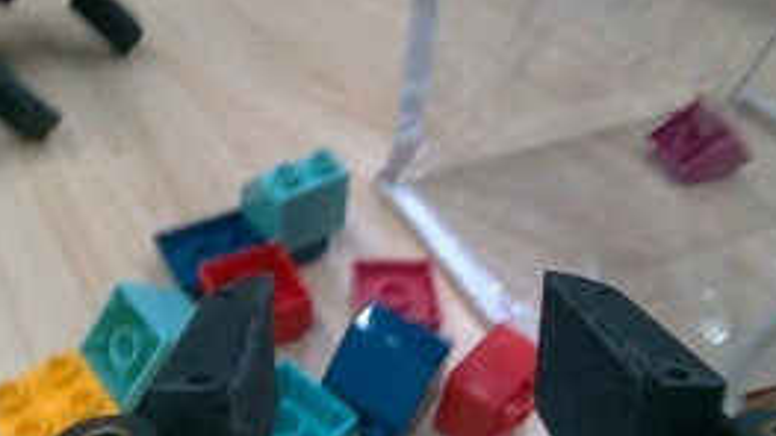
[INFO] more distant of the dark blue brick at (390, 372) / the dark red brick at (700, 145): the dark red brick
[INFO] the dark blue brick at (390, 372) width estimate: 0.03m
